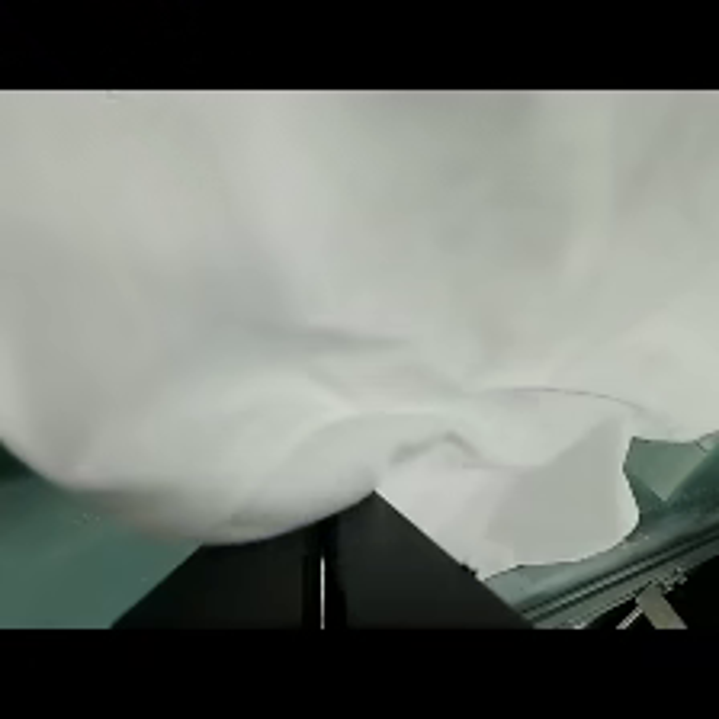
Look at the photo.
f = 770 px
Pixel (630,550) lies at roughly forty-nine centimetres from the camera.
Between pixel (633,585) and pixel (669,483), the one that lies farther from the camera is pixel (633,585).
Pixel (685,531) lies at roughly fifty-five centimetres from the camera.
